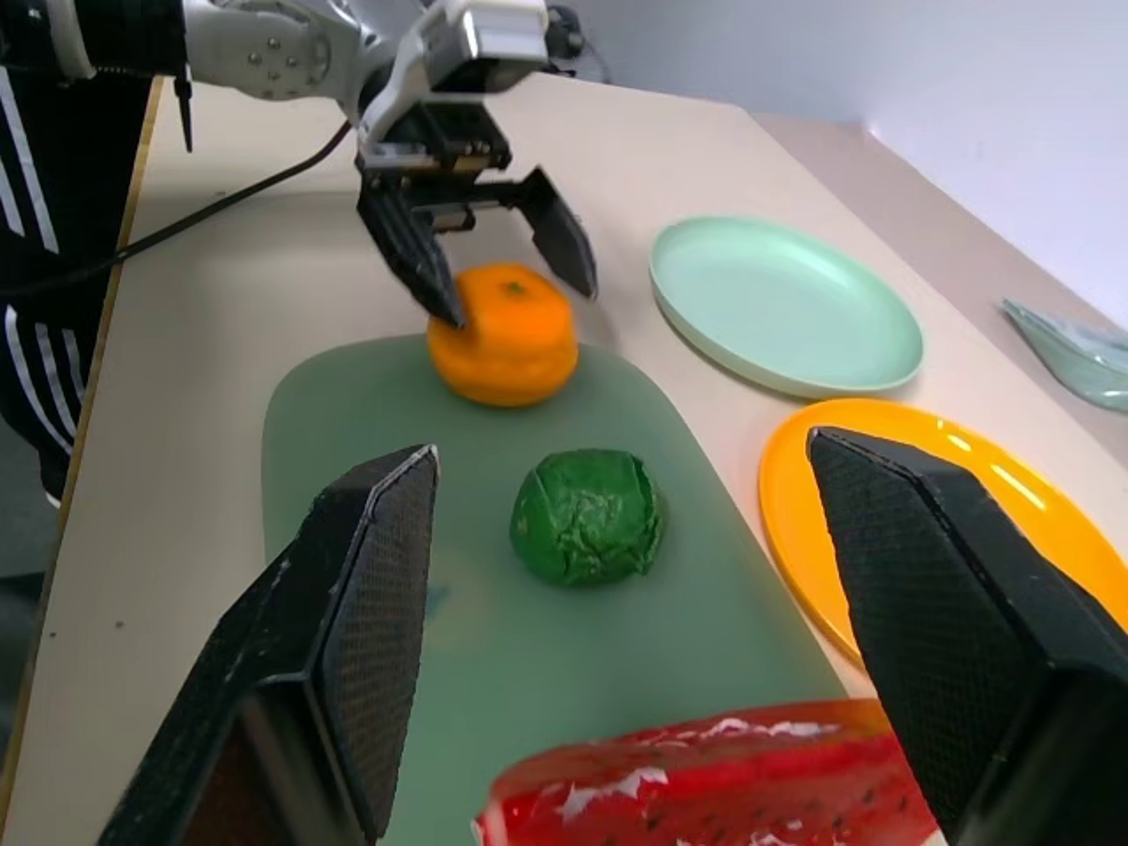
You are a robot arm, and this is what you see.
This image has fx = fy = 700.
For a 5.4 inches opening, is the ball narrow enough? Yep
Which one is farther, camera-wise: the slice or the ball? ball
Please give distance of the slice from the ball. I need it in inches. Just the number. 4.4
